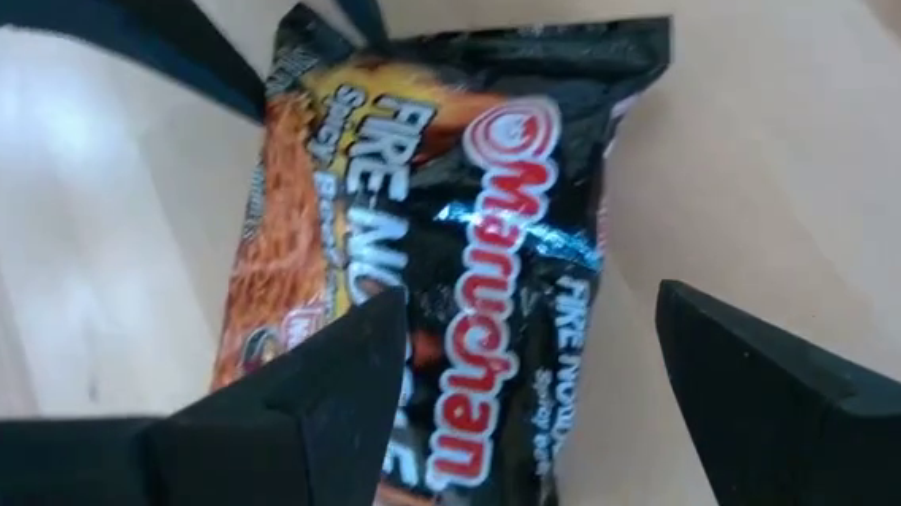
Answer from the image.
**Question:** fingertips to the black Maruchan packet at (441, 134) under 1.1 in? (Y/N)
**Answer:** N

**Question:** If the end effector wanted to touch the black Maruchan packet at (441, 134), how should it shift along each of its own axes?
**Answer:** left 0.8 in / up 1.2 in / forward 1.1 in

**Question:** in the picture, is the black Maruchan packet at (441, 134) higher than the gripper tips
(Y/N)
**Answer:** Y

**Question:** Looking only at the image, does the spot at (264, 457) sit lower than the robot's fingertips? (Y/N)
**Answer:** Y

